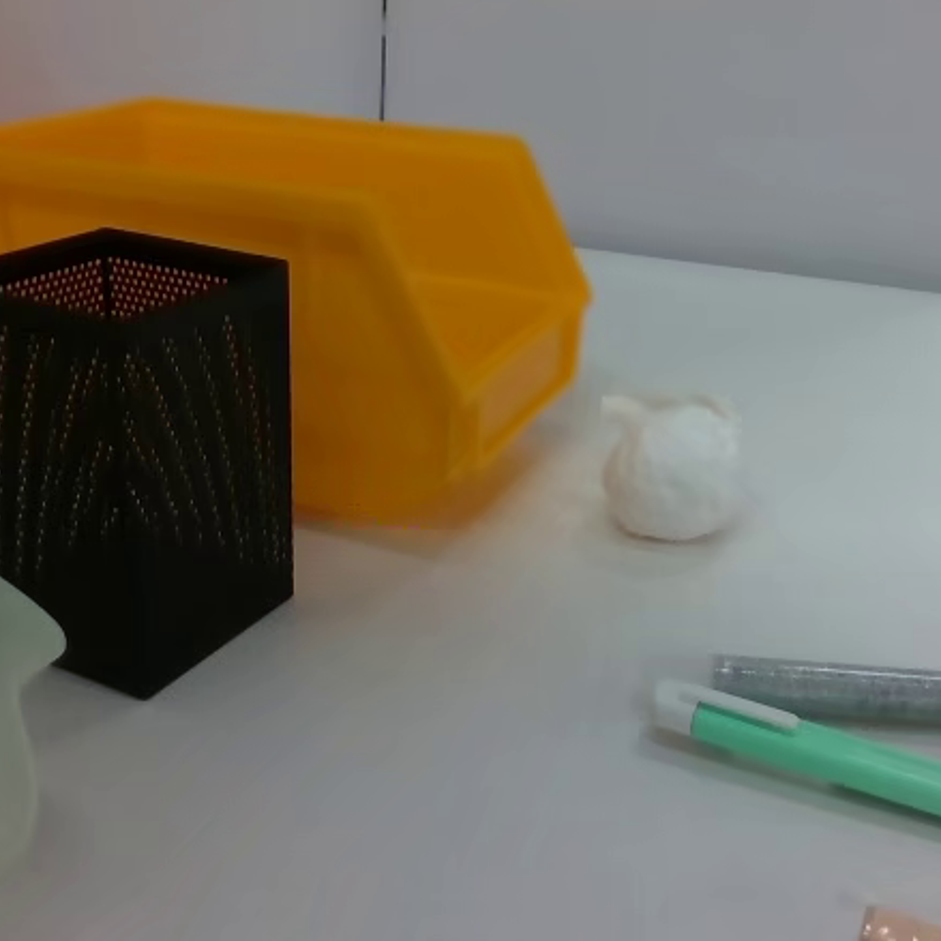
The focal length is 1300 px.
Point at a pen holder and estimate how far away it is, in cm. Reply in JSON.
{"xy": [112, 363], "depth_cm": 32.3}
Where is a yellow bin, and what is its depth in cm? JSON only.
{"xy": [444, 292], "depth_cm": 54.1}
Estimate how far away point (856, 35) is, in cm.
77.3
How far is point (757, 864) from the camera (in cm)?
30.8
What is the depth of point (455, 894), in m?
0.295
